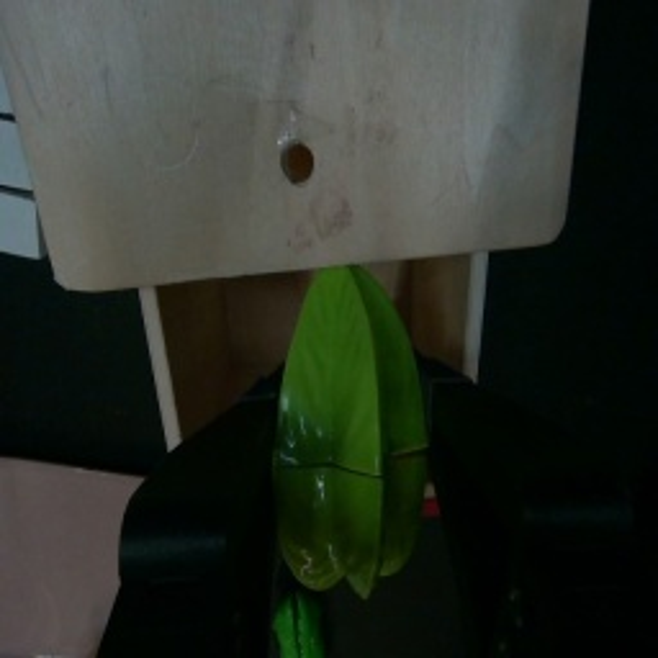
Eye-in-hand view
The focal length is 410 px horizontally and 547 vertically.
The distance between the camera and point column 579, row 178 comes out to 211 millimetres.
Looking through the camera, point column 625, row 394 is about 248 millimetres away.
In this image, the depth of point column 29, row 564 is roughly 286 millimetres.
